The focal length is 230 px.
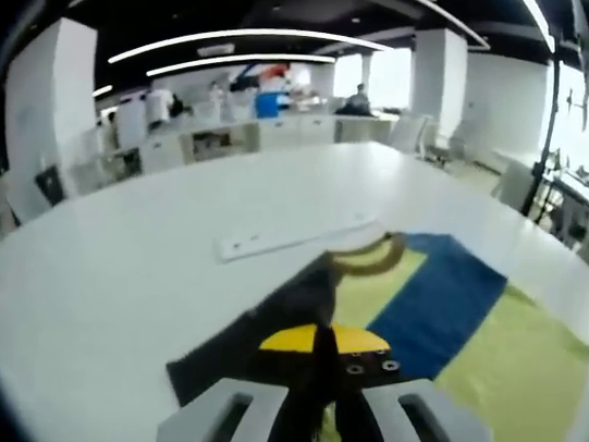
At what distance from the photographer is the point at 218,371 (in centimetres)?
18.1

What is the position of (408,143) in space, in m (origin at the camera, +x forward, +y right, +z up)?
(2.196, 1.220, 0.867)

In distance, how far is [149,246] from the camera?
363 millimetres

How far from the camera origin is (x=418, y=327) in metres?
0.205

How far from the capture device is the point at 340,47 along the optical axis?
4.837 metres

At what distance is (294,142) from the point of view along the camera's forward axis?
2.213 m

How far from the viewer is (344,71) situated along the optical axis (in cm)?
522.7

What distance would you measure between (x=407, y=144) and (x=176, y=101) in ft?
17.770

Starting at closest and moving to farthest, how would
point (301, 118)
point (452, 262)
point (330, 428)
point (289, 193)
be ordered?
point (330, 428), point (452, 262), point (289, 193), point (301, 118)

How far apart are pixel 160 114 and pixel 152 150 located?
2.101 meters

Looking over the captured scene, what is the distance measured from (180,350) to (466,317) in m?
0.332

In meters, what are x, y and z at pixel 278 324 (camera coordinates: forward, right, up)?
(0.230, -0.020, -0.111)

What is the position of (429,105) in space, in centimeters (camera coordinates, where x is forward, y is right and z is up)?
(324.0, 233.7, 212.7)

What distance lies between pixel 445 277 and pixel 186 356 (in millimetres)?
340

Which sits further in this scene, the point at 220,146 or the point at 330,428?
the point at 220,146

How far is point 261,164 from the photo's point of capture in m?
0.716

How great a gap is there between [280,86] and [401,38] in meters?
3.195

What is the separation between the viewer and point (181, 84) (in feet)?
15.938

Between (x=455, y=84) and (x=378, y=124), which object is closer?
(x=378, y=124)

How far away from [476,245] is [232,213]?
47.3cm

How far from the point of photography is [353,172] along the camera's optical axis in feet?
2.104

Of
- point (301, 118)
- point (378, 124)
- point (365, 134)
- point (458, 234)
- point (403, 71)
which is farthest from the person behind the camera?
point (403, 71)

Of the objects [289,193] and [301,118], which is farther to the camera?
[301,118]
